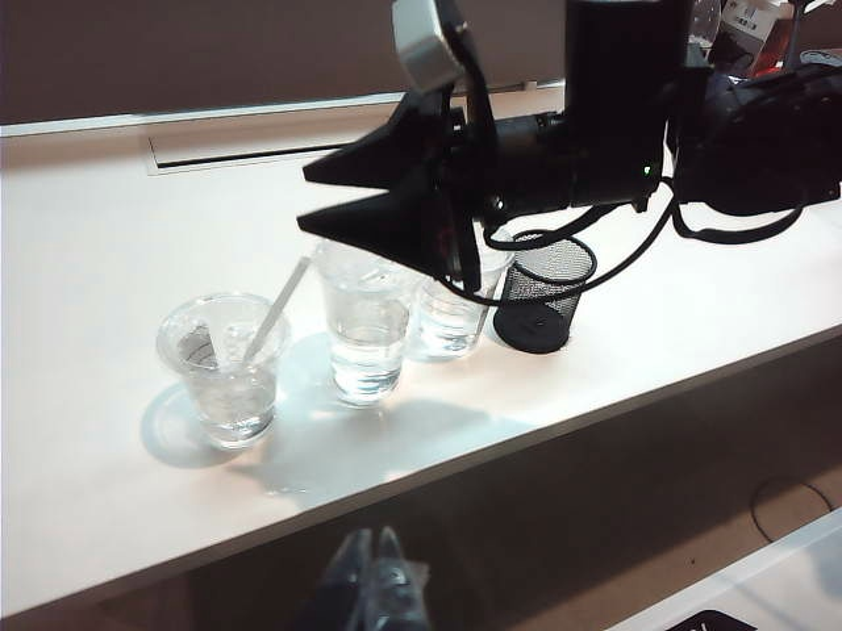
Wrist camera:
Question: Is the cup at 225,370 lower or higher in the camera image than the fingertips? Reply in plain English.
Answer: In the camera image, the cup at 225,370 appears higher than the fingertips.

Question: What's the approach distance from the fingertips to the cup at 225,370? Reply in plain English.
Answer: The cup at 225,370: 291 mm.

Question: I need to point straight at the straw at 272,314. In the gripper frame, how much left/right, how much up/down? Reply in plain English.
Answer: You'd move 115 mm left and 139 mm down.

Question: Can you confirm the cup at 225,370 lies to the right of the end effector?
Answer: nope

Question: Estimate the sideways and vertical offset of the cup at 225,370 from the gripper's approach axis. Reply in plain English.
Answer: Move 142 mm left and 162 mm down.

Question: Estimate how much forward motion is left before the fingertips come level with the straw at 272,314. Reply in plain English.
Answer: Something like 332 mm.

